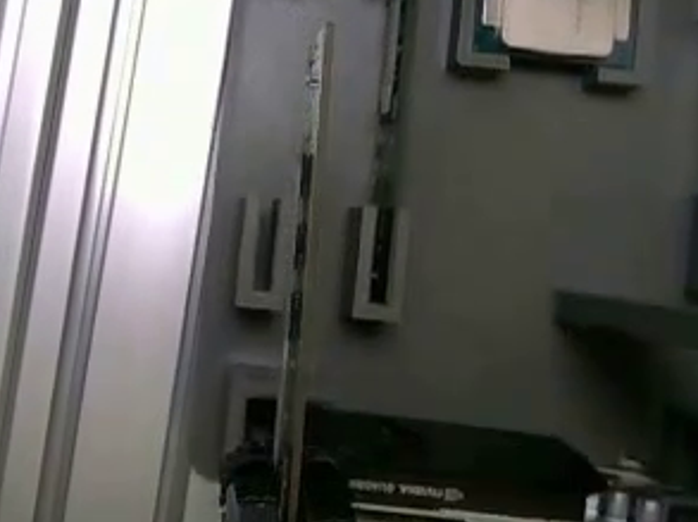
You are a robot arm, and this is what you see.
Q: Give the depth of the spot at (518, 268) relative to the camera. (in centimetres)
A: Around 32.4 cm.
Q: Is it the spot at (106, 241) or the spot at (532, 489) that's closer to the camera?
A: The spot at (532, 489).
Q: How far would I have to move to get from the spot at (518, 268) to the spot at (563, 208) in a straight line? (in centimetres)
A: Around 2.5 cm.
Q: what is distance between the spot at (160, 358) and the spot at (532, 489)
(in centimetres)
A: Around 12.7 cm.
Q: what depth is the spot at (160, 358) at
(in centimetres)
A: Around 31.1 cm.
